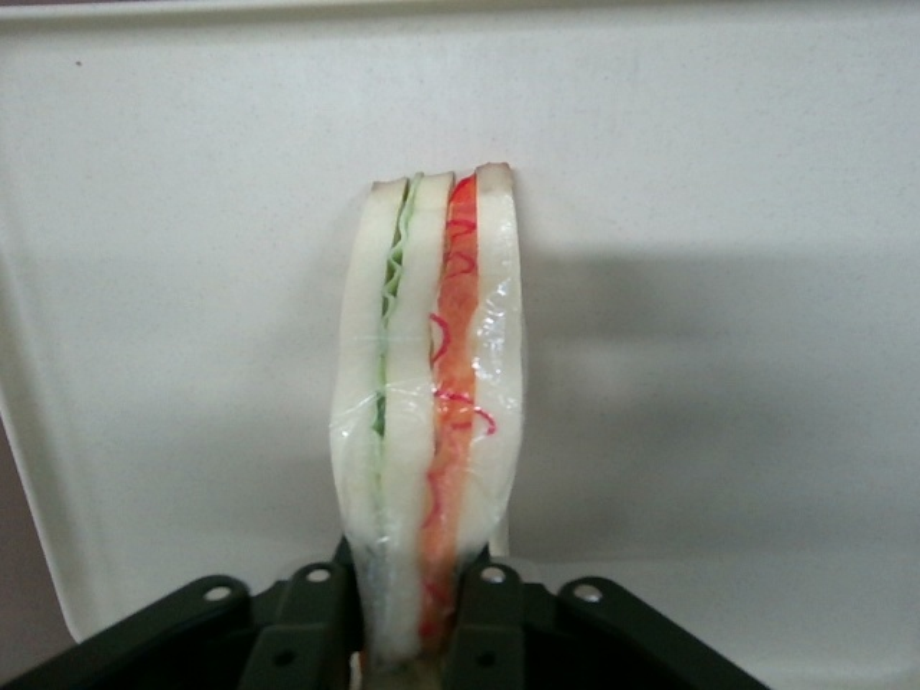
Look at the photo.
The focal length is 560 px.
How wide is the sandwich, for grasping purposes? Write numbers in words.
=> Four centimetres
